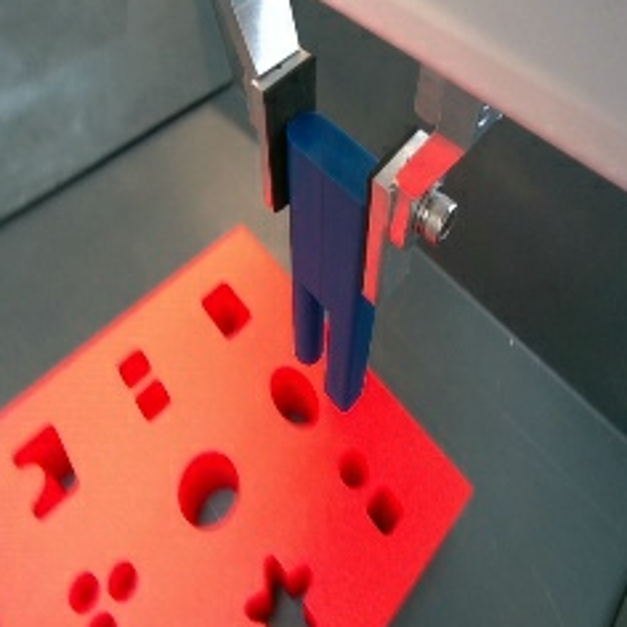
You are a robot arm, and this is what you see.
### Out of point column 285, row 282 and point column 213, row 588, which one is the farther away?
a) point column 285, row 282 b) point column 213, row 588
a

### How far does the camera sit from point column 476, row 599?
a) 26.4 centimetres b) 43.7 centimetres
a

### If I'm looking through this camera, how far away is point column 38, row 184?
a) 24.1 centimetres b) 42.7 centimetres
b

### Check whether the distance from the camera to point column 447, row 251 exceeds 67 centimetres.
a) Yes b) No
b

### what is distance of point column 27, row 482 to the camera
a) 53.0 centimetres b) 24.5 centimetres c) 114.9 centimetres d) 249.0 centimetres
b

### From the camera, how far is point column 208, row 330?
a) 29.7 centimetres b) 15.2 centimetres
a

